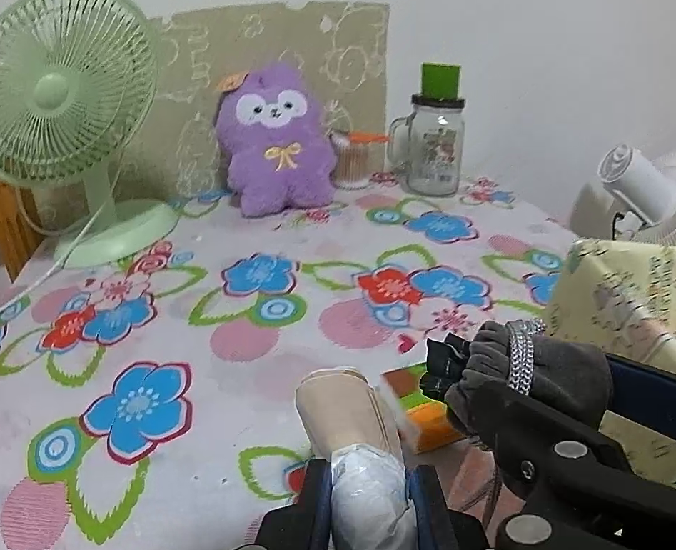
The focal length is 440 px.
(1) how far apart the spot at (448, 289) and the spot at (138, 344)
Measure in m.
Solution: 0.27
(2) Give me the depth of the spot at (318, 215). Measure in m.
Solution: 0.53
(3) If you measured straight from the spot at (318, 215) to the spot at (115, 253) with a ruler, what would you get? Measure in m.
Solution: 0.25
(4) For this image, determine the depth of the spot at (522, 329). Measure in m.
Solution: 0.12
